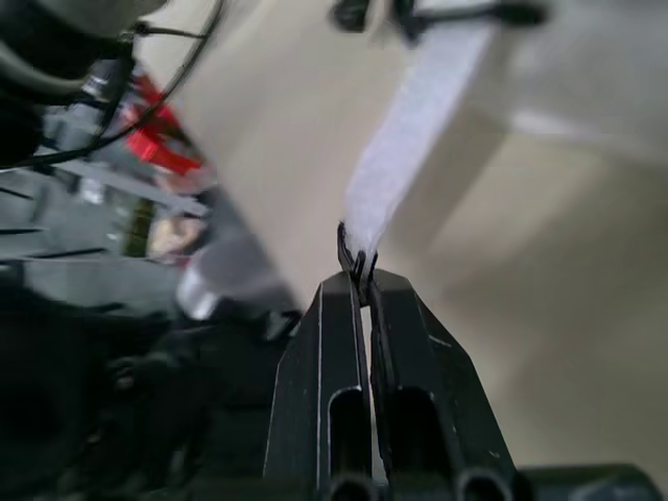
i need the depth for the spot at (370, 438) 6.2 centimeters
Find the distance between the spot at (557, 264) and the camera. 11.2 centimeters
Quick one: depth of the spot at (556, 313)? 10.9 centimeters
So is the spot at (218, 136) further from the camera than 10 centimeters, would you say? Yes
